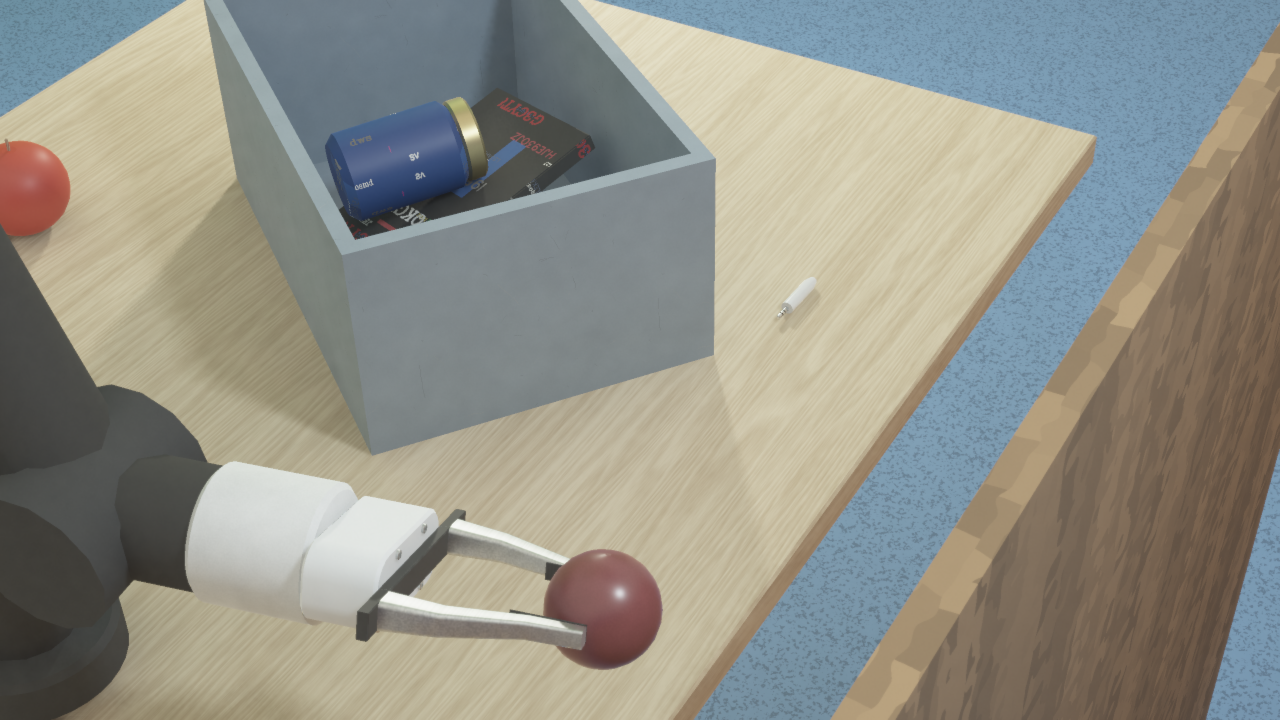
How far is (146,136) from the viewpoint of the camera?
158.0 cm

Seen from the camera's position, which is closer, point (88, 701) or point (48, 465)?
point (48, 465)

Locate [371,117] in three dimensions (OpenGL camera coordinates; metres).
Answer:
(-0.225, 0.203, -1.532)

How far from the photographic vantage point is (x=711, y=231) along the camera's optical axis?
1.26 m

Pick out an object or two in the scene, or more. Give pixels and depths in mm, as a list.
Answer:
- jar (406, 157): 1301 mm
- ball (606, 607): 841 mm

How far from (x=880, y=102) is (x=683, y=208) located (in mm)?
422

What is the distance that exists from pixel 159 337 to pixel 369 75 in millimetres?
295

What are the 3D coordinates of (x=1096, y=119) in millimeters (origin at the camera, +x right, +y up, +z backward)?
(724, 381, -2900)

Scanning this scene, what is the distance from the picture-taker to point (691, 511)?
3.963 ft

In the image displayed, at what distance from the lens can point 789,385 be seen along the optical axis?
51.42 inches

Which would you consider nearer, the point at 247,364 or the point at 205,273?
the point at 247,364

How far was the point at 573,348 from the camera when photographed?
1274 mm

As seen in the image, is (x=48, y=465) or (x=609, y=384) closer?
(x=48, y=465)

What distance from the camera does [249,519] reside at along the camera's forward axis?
0.87 meters

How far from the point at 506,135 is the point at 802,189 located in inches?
10.30

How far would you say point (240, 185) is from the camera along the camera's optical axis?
4.981ft

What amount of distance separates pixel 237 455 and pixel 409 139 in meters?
0.25

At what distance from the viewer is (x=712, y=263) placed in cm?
128.1
